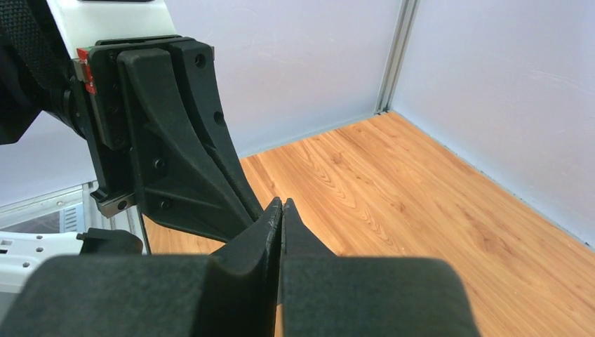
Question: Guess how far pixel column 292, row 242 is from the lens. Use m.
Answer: 0.089 meters

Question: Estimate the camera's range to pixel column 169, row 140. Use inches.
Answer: 5.8 inches

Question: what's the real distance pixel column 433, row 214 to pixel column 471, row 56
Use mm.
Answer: 366 millimeters

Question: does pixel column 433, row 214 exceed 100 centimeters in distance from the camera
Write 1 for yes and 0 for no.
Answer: 0

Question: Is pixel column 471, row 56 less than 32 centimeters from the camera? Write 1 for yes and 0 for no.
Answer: 0

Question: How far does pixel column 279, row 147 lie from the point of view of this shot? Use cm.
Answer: 81.4 centimeters

